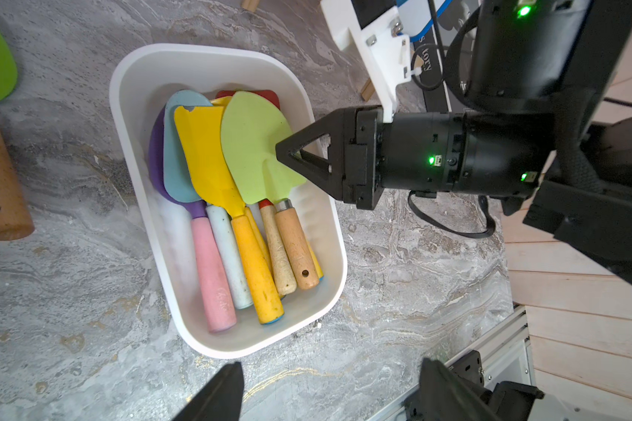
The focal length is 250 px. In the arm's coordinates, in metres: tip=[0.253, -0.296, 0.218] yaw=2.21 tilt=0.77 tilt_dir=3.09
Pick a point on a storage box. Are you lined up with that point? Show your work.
Storage box: pixel (228, 336)
Where the gripper would land if it went straight down: (238, 301)
Offset right in the image ≈ -0.010 m
Offset up in the image ≈ -0.026 m
Image right, in the arm's axes = (cos(yaw), sin(yaw)) = (cos(2.21), sin(2.21)) = (-0.597, 0.803)
Image up, in the arm's axes = (-sin(yaw), cos(yaw)) = (-0.803, -0.597)
Move = offset right × image right + offset up × image up = -0.010 × (-0.597, 0.803) + (-0.026) × (-0.803, -0.597) = (0.027, 0.007) m
New position = tip + move = (0.253, -0.296) + (0.027, 0.007) = (0.280, -0.289) m
Length of the move = √(0.027² + 0.007²) = 0.028 m
Lined up (within 0.02 m)? 0.028 ≥ 0.02, so no
